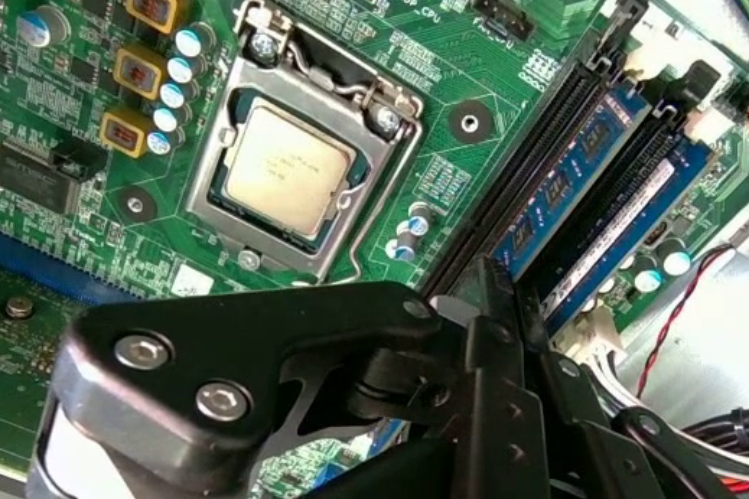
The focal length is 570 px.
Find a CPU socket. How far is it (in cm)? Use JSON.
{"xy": [308, 137], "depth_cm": 15.4}
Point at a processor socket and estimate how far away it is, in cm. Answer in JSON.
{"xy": [289, 168], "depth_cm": 15.9}
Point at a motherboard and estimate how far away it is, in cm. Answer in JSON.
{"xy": [189, 144], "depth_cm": 16.3}
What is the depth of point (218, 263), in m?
0.187
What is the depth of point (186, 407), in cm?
7.3
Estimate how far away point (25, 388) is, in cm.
15.7
